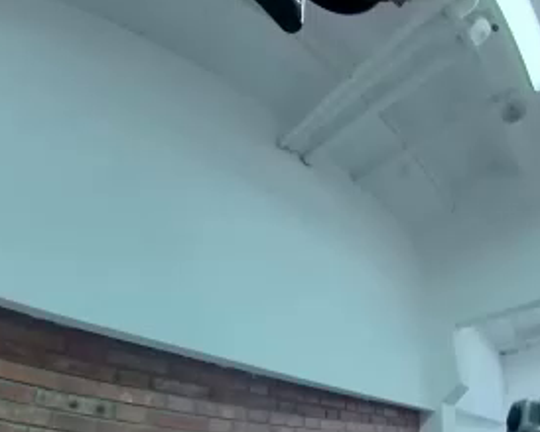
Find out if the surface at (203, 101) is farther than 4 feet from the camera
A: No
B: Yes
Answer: B
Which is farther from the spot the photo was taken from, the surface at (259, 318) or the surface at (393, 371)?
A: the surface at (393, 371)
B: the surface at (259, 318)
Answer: A
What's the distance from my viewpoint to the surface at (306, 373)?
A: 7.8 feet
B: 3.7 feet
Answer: B
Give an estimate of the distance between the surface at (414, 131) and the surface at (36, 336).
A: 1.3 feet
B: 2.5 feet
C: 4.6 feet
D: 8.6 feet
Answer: D
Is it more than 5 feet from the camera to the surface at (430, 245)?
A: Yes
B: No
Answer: A
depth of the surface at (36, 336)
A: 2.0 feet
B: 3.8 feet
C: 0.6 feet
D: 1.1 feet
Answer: A
